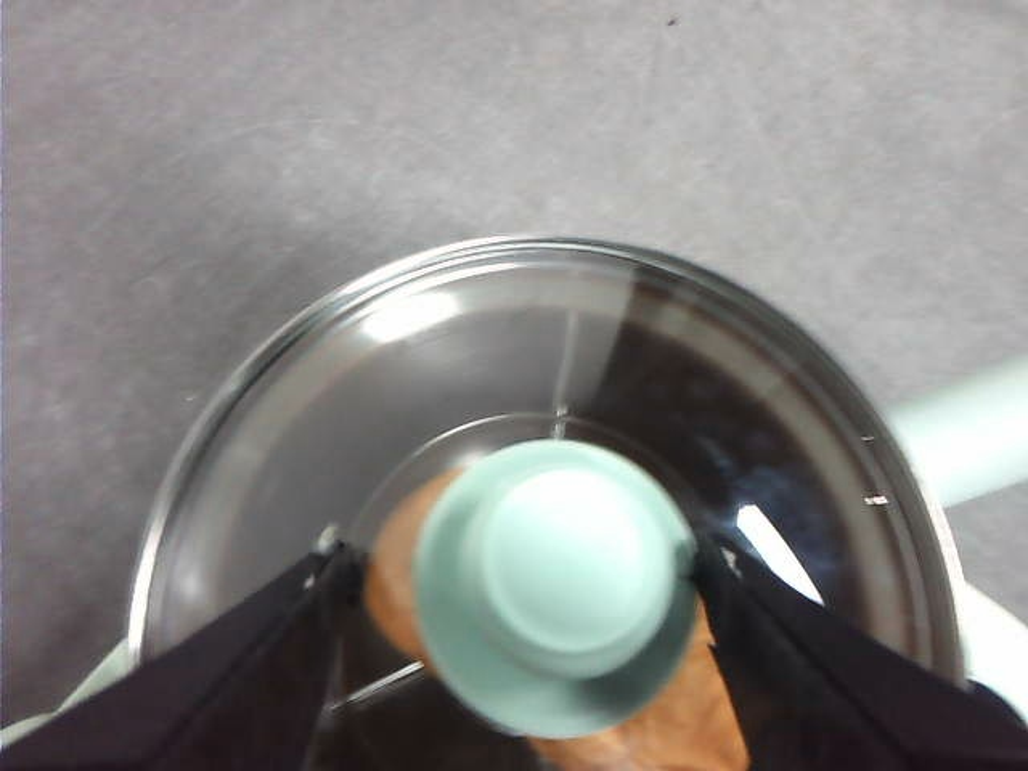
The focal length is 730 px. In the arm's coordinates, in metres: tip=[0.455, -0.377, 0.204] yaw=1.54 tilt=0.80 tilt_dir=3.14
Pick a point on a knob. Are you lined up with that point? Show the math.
Knob: at (554, 562)
Going straight down, the gripper lands at: (531, 561)
Offset right in the image ~ 0.003 m
Offset up in the image ~ -0.003 m
Image right, in the arm's axes = (cos(yaw), sin(yaw)) = (cos(1.54), sin(1.54)) = (0.031, 1.000)
Image up, in the arm's axes = (-sin(yaw), cos(yaw)) = (-1.000, 0.031)
Move = offset right * image right + offset up * image up = 0.003 * (0.031, 1.000) + (-0.003) * (-1.000, 0.031) = (0.003, 0.003) m
New position = tip + move = (0.455, -0.377) + (0.003, 0.003) = (0.458, -0.374) m
Length of the move = sqrt(0.003**2 + 0.003**2) = 0.004 m
Lined up (within 0.02 m)? 0.004 < 0.02, so yes
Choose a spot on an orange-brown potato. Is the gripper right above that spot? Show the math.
Orange-brown potato: at (394, 554)
Going straight down, the gripper lands at: (531, 561)
Offset right in the image ~ -0.032 m
Offset up in the image ~ 0.011 m
Image right, in the arm's axes = (cos(yaw), sin(yaw)) = (cos(1.54), sin(1.54)) = (0.031, 1.000)
Image up, in the arm's axes = (-sin(yaw), cos(yaw)) = (-1.000, 0.031)
Move = offset right * image right + offset up * image up = -0.032 * (0.031, 1.000) + 0.011 * (-1.000, 0.031) = (-0.012, -0.032) m
New position = tip + move = (0.455, -0.377) + (-0.012, -0.032) = (0.443, -0.409) m
Length of the move = sqrt((-0.012)**2 + (-0.032)**2) = 0.034 m
Lined up (within 0.02 m)? 0.034 >= 0.02, so no
